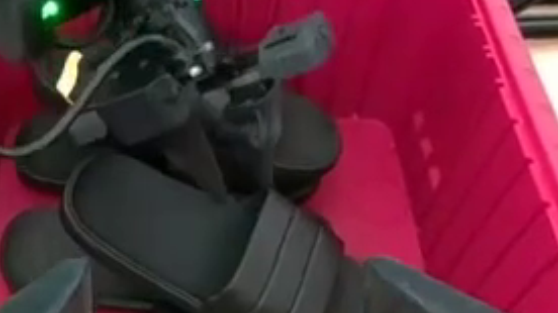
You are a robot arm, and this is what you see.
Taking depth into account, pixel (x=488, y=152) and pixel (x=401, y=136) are 6.9 in apart.
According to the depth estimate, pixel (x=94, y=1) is 14.3 in from the camera.
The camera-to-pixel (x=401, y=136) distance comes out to 25.8 in.
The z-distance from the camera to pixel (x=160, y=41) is 14.3 in.
